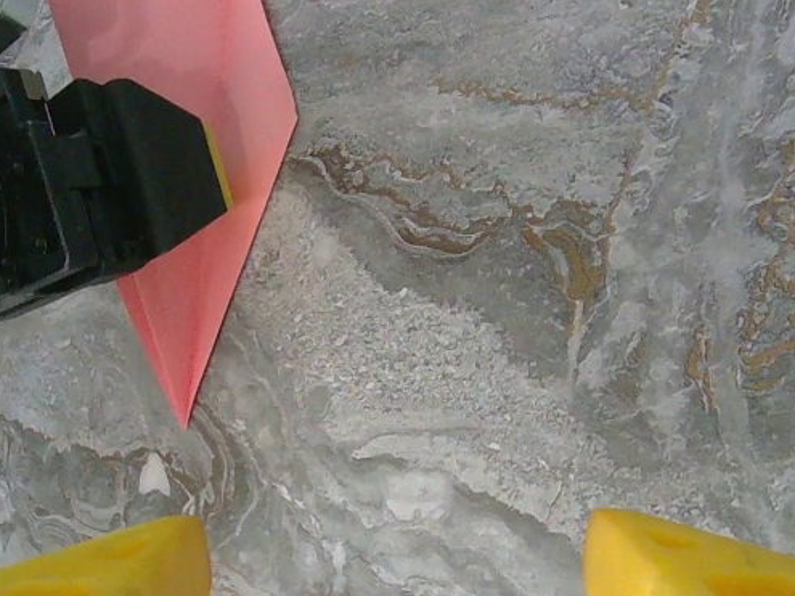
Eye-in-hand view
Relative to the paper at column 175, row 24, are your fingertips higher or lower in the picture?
Lower.
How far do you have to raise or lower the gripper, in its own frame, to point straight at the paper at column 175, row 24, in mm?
67 millimeters up.
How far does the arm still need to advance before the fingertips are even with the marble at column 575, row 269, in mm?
~94 millimeters.
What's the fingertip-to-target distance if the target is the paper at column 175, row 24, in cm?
~25.6 centimeters.
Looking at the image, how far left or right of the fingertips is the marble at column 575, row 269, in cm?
5.1 centimeters right.
